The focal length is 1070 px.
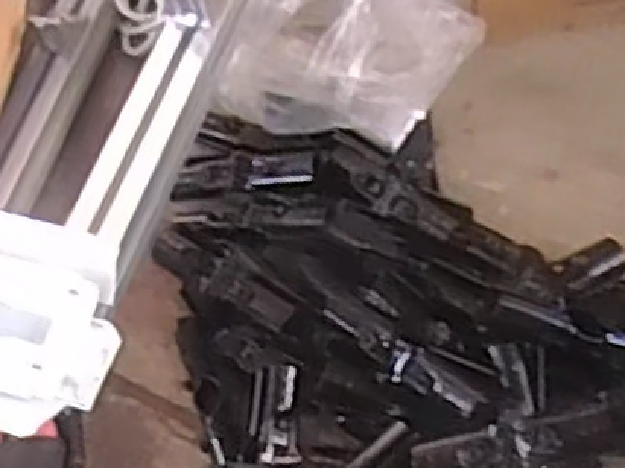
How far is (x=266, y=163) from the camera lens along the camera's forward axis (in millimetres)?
864

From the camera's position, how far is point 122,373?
2.647 ft

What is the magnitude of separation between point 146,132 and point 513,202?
0.301 metres

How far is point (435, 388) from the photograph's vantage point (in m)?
0.719

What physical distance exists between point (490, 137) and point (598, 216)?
0.114 metres

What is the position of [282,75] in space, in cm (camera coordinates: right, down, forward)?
(-2.4, -12.9, 87.8)

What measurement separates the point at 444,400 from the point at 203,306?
20.3cm

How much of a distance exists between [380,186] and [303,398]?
18.7cm

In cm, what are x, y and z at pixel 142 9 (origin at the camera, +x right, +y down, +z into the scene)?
(-15.5, -20.5, 99.5)

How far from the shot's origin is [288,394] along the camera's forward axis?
0.740 meters

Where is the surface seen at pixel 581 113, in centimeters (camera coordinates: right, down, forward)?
(22.9, -10.2, 89.8)

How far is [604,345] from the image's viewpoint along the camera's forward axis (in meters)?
0.707

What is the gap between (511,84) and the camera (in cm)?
91.9

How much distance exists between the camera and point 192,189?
0.878m

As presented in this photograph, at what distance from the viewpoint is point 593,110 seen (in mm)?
898

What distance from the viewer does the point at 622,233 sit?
83.7cm
